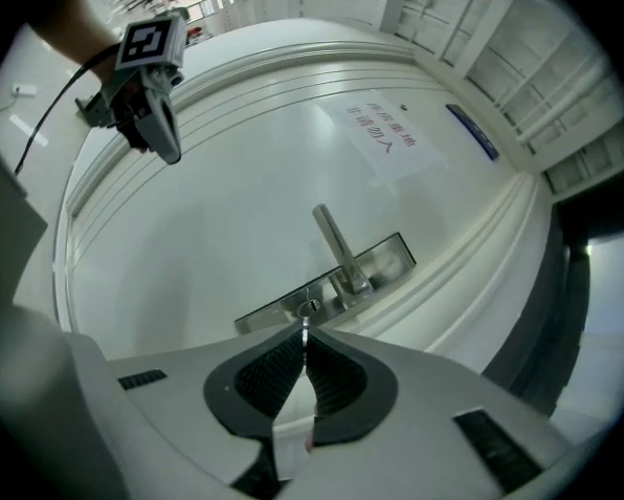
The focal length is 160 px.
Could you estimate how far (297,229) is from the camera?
28.1 cm

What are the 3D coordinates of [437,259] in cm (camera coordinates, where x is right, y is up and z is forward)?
(25.1, -2.0, 26.9)

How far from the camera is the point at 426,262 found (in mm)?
273

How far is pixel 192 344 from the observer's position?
0.236m

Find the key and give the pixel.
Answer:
[305,328]

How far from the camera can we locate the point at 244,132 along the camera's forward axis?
0.319m

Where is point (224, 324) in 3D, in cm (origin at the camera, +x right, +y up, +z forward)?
(-15.6, -13.4, 24.8)

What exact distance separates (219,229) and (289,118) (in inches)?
12.60

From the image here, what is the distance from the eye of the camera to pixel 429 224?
288 millimetres

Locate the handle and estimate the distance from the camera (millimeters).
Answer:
(338, 248), 205 millimeters

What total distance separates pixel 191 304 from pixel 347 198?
365mm

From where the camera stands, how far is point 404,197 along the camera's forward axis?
0.298 metres

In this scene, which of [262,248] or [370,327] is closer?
[370,327]

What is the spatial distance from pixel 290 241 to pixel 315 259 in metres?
0.054

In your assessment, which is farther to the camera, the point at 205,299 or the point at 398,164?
the point at 398,164

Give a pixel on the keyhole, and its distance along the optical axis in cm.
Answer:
(310, 307), 25.0 cm

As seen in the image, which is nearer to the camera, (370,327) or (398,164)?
(370,327)

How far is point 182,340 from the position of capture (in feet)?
0.778

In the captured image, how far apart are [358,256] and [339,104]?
42.6 centimetres

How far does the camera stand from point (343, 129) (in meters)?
0.325
